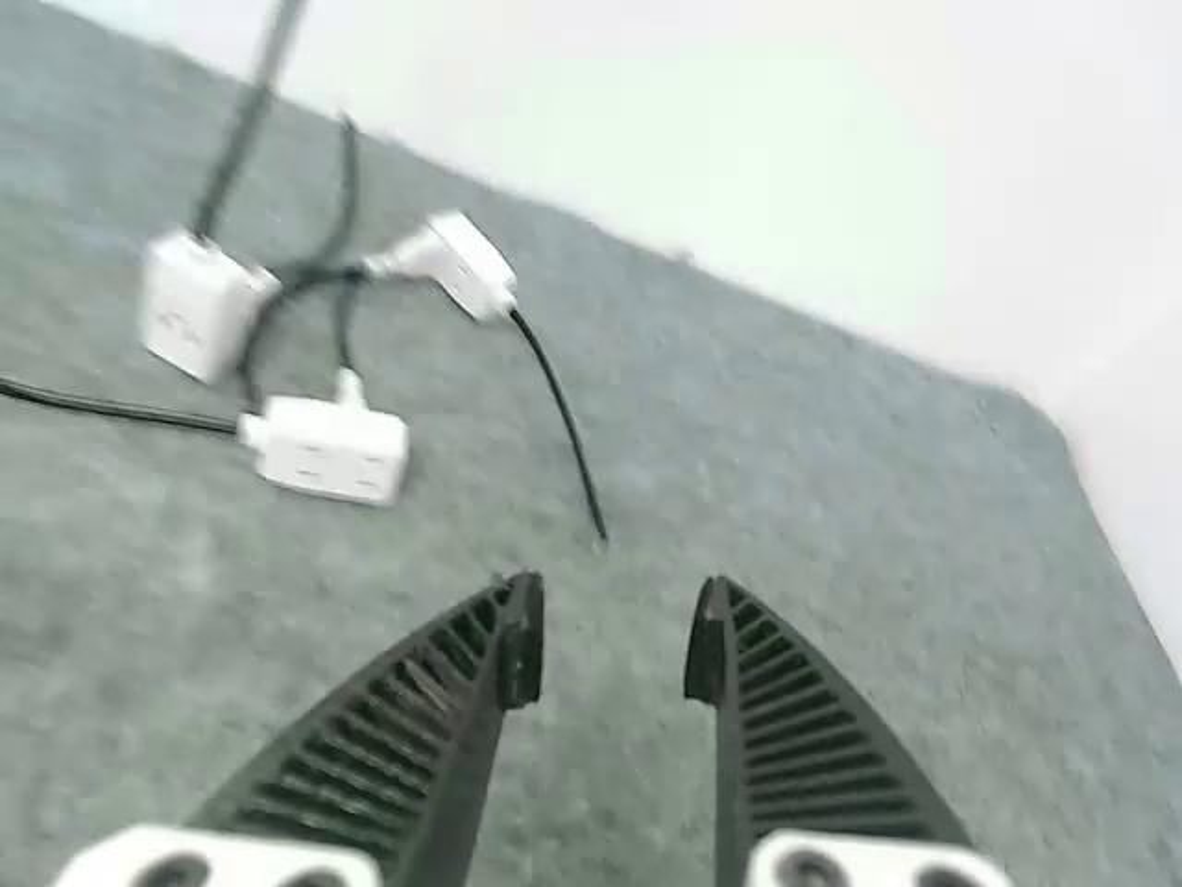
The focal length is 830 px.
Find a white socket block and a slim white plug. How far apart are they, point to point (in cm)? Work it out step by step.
White socket block: at (204, 300), depth ≈ 29.7 cm
Slim white plug: at (322, 448), depth ≈ 30.1 cm
Gap across the image ≈ 6.6 cm
Depth gap = 30.1 - 29.7 = 0.4 cm
Distance = sqrt(gap across the image^2 + depth gap^2) = sqrt(6.6^2 + 0.4^2) = 6.6 cm
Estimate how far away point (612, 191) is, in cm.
51.8
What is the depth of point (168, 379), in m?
0.319
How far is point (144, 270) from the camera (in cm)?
34.7
